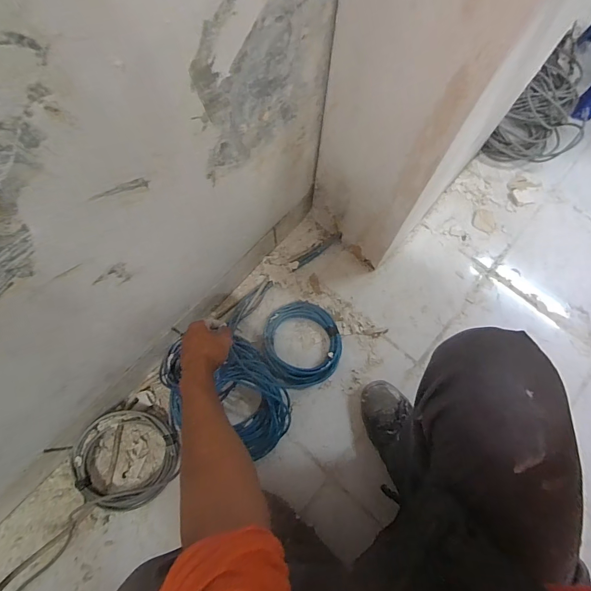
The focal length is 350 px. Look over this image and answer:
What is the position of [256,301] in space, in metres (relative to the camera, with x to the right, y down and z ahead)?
(-0.089, 0.013, 0.804)

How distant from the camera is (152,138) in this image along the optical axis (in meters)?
0.35

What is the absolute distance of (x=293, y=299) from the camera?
2.702 feet

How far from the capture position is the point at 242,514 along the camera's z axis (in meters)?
0.36

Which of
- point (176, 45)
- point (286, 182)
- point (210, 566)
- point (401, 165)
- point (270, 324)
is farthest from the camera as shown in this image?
point (270, 324)

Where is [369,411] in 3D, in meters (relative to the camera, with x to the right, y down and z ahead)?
(0.149, 0.233, 0.709)

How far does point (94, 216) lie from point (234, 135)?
0.668 ft

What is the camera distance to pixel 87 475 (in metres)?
0.66

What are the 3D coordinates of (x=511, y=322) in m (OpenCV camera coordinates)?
(0.502, 0.062, 0.819)

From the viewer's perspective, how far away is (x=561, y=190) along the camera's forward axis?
925 millimetres

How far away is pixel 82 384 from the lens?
56.1 cm

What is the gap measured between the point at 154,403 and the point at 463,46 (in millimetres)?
763

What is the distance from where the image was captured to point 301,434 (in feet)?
2.39

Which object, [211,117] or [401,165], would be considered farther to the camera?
[401,165]

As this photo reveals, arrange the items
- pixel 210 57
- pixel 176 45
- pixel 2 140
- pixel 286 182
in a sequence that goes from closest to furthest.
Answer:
1. pixel 2 140
2. pixel 176 45
3. pixel 210 57
4. pixel 286 182

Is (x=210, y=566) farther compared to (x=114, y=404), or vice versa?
(x=114, y=404)

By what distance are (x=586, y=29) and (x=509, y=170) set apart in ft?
1.98

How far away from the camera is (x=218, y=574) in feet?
0.90

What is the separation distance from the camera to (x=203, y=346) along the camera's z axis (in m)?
0.55

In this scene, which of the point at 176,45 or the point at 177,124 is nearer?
the point at 176,45

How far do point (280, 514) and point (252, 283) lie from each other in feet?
1.58

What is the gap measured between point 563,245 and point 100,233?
1024 millimetres

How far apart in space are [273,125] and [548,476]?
53.1 centimetres
